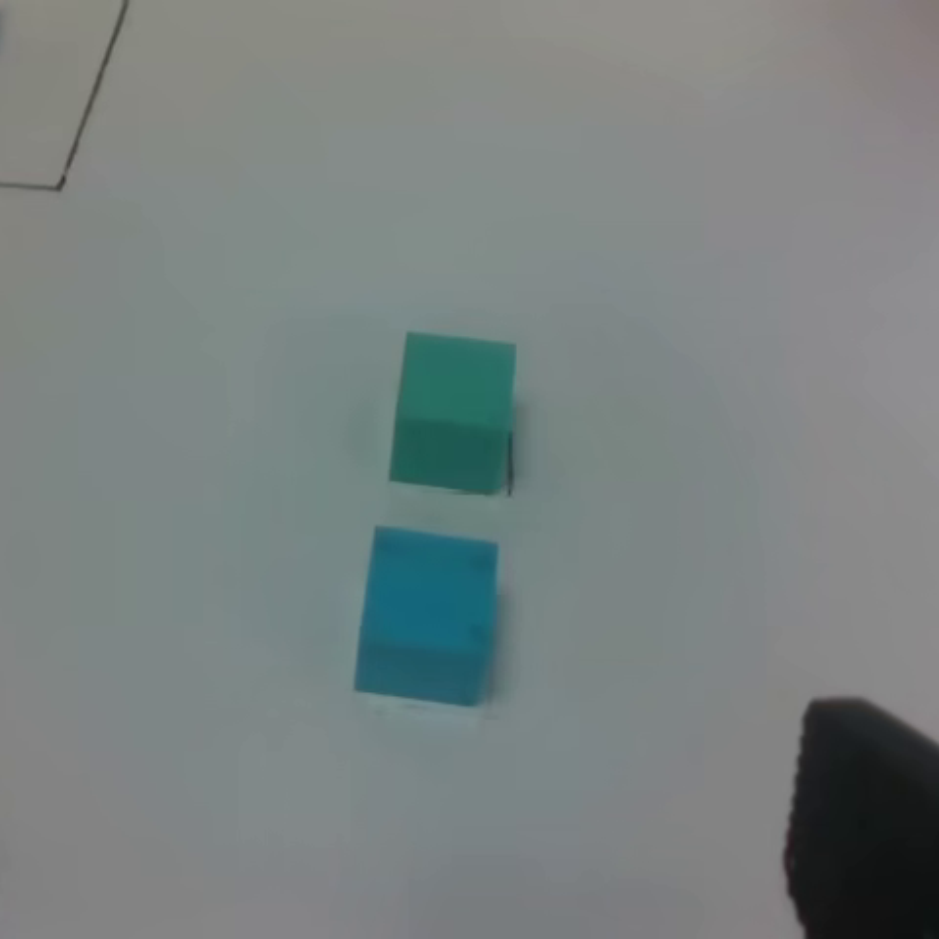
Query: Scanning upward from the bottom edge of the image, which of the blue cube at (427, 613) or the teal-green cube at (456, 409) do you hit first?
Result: the blue cube
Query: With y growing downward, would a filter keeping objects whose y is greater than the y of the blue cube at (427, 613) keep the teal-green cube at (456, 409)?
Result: no
